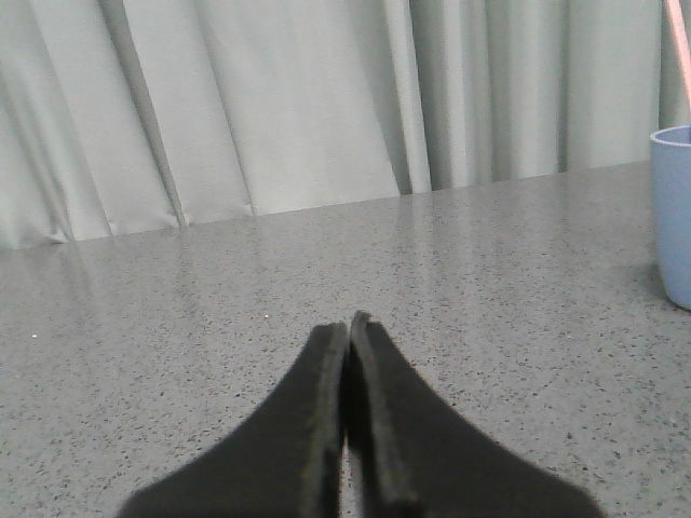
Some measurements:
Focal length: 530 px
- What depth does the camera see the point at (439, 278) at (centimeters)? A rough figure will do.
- 42 cm.
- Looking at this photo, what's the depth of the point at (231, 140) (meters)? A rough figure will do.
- 0.67 m.
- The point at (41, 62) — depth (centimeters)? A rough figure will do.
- 62 cm.
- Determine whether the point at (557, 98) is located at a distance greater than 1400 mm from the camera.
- Nope.
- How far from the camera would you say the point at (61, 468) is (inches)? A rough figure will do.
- 10 in.
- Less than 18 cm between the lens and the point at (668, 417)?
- Nope.
